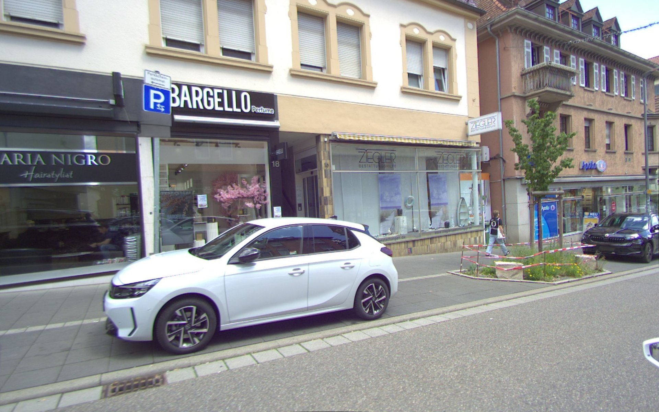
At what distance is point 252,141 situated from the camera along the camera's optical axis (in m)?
9.48

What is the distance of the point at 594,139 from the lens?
1873cm

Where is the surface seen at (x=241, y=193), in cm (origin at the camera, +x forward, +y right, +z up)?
(919, -245, 38)

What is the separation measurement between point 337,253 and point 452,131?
32.4 ft

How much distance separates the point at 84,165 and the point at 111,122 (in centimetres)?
102

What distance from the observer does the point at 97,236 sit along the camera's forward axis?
368 inches

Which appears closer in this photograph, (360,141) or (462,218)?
(360,141)

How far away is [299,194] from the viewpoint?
11.7 meters

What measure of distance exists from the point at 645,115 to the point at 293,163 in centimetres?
2418

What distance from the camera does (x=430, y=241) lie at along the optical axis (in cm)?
1225

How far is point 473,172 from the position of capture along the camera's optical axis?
1355cm

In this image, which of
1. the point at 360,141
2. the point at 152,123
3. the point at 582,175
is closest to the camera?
the point at 152,123

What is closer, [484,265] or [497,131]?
[484,265]

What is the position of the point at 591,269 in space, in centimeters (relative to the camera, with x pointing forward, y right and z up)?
(879, 676, -153)

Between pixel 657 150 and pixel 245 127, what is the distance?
111 feet

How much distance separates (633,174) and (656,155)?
9.77 metres

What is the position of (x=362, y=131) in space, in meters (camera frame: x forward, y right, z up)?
(10.41, 0.94, 2.27)

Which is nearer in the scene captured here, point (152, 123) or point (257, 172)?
point (152, 123)

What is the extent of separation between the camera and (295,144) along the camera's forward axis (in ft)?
36.8

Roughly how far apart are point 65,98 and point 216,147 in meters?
3.03

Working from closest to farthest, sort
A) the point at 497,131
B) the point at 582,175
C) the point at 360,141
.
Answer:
the point at 360,141 < the point at 497,131 < the point at 582,175

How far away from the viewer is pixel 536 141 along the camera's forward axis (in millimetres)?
8715

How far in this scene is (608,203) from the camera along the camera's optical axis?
64.1ft
